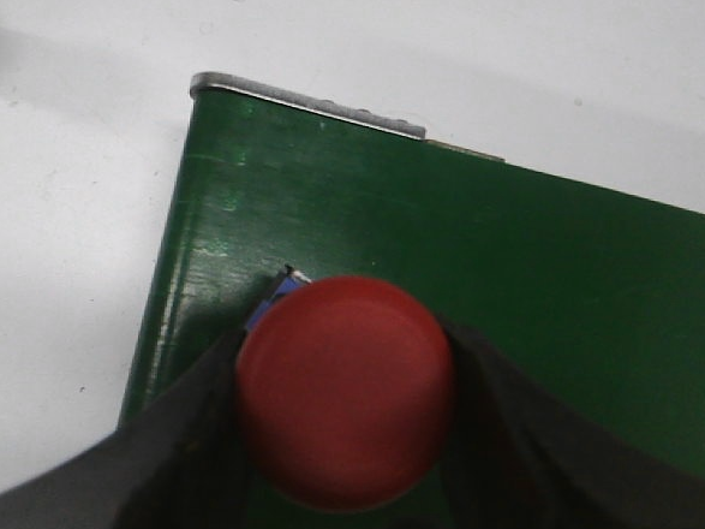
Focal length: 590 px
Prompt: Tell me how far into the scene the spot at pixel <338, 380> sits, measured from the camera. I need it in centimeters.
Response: It's about 10.3 centimeters away.

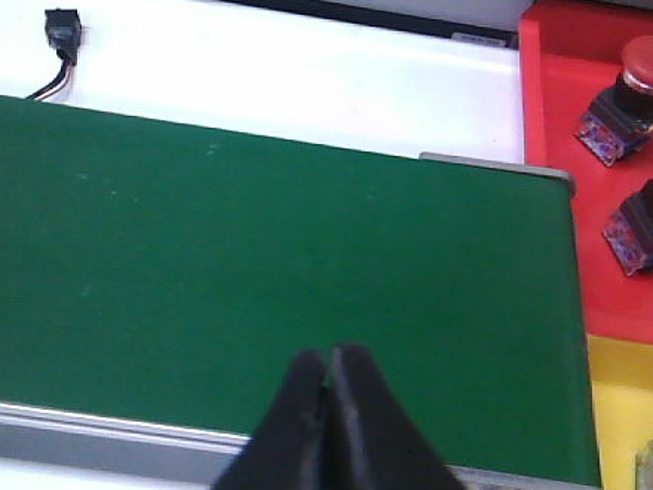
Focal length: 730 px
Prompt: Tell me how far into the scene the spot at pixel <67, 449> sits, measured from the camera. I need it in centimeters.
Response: It's about 30.7 centimeters away.

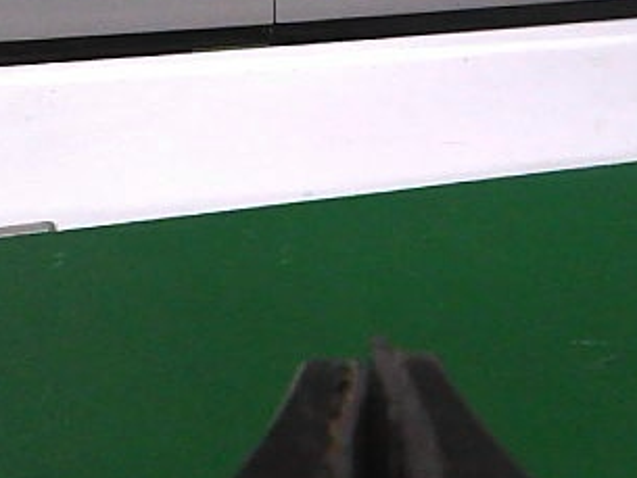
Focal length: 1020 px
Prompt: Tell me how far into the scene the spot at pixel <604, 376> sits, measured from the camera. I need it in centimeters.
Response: It's about 34.1 centimeters away.

